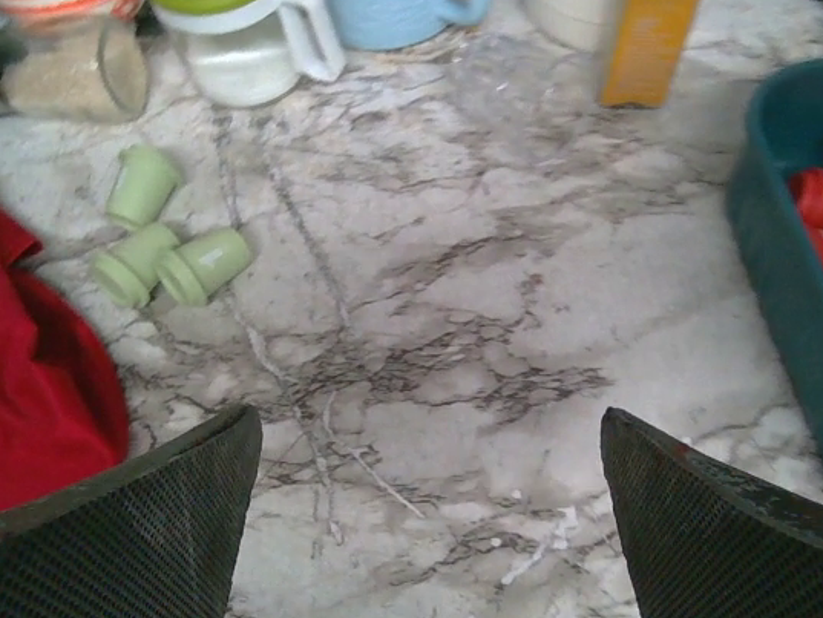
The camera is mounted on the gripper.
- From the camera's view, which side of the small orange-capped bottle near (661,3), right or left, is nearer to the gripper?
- left
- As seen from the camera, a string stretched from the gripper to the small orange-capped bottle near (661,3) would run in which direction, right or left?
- right
